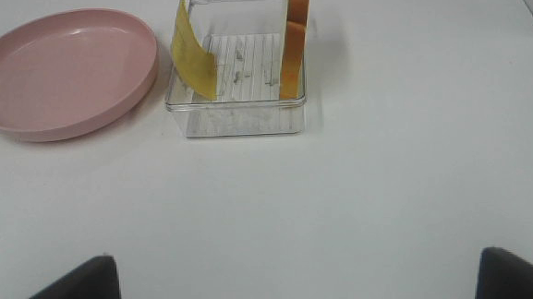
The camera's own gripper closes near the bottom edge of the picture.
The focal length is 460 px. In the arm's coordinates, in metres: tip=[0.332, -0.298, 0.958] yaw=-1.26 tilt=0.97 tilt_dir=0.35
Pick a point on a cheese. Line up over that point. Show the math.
Cheese: at (194, 56)
Where the gripper would land: below the image
Offset right in the image ≈ -0.113 m
Offset up in the image ≈ 0.335 m
Image right, in the arm's axes = (cos(yaw), sin(yaw)) = (cos(-1.26), sin(-1.26)) = (0.306, -0.952)
Image up, in the arm's axes = (-sin(yaw), cos(yaw)) = (0.952, 0.306)
Move = offset right × image right + offset up × image up = -0.113 × (0.306, -0.952) + 0.335 × (0.952, 0.306) = (0.284, 0.210) m
New position = tip + move = (0.332, -0.298) + (0.284, 0.210) = (0.616, -0.088) m
Distance to move = √(0.284² + 0.210²) = 0.353 m
Lined up before the move (within 0.02 m)? 0.353 ≥ 0.02, so no
